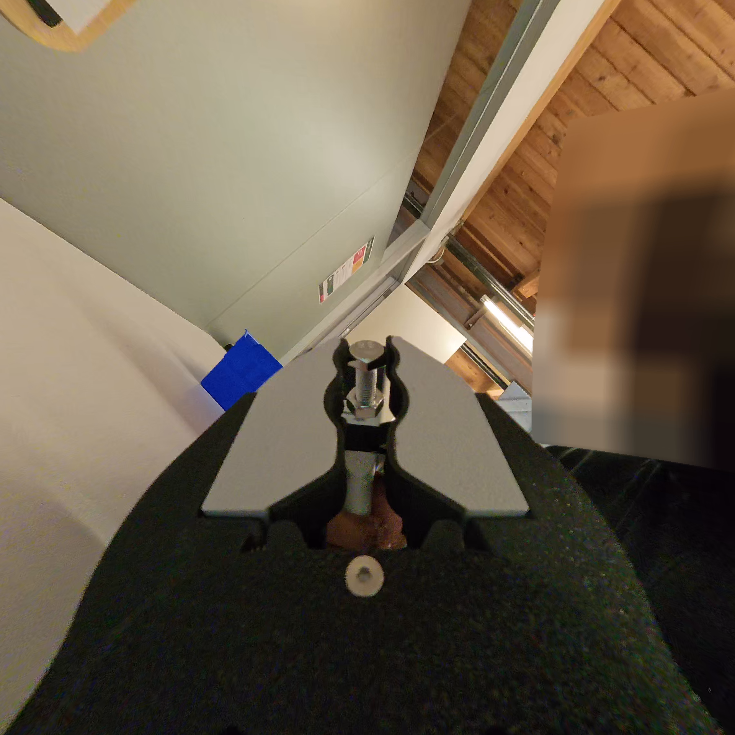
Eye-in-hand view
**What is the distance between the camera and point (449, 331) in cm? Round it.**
~322 centimetres

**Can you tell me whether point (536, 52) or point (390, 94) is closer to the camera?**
Point (390, 94)

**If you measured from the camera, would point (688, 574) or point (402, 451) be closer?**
Point (402, 451)

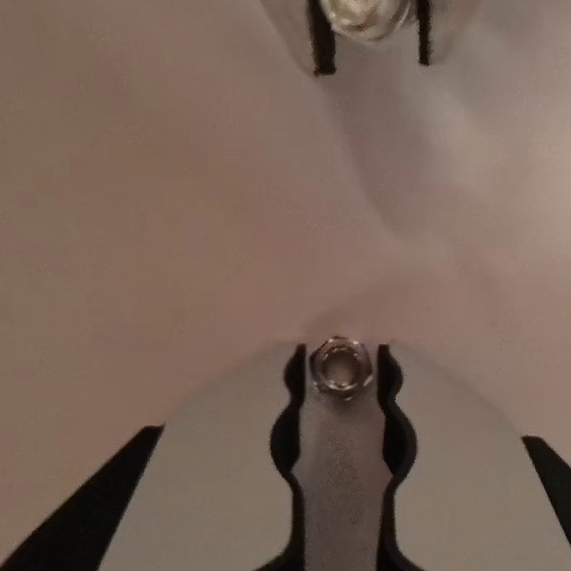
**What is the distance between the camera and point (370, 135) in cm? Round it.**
~16 centimetres

